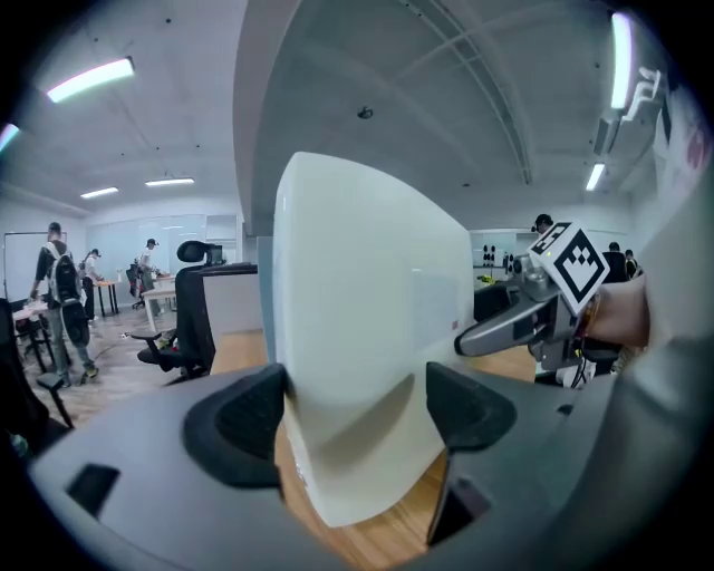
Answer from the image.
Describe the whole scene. A gripper with dark pads is around a smooth, pale object above a wooden surface, and a second gripper with a black-and-white square marker is on the right. Behind them is a large, bright room with desks and office chairs. Several people are standing in the background.
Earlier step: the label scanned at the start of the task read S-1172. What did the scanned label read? S-1172
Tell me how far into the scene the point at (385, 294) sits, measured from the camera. 9.2 centimeters
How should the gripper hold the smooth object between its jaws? Firmly but gently, from both sides.
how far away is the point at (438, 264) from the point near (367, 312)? 7.1 centimeters
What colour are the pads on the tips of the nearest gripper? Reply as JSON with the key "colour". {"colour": "black"}
